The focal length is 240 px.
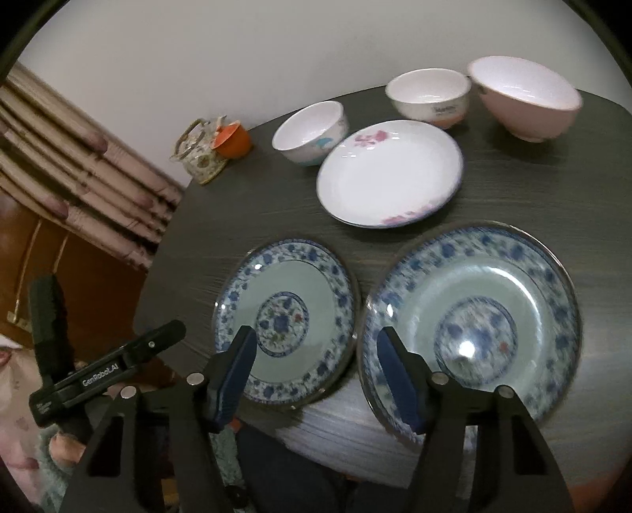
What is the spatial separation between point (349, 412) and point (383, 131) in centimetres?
31.9

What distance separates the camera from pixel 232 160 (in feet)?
1.69

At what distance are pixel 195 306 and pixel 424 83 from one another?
0.48 metres

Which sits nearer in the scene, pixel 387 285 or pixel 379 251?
pixel 387 285

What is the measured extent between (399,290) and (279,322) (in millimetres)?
127

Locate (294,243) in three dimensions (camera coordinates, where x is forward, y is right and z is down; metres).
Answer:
(0.269, -0.023, -0.028)

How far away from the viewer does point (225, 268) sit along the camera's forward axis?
0.35m

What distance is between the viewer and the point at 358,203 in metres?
0.26

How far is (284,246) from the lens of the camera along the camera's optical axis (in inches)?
10.88

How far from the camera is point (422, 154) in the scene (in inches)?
9.45

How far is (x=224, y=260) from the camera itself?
0.36 metres

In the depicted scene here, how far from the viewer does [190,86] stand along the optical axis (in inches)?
16.75

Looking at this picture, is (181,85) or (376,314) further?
(181,85)

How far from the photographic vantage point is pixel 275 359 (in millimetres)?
232

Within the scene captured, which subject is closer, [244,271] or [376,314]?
[376,314]

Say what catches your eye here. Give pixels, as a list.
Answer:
- curtain (79,166)
- pink bowl (525,103)
- small white bowl (430,97)

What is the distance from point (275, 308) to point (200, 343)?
149 mm

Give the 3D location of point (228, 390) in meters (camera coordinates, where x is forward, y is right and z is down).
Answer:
(0.075, -0.031, 0.043)
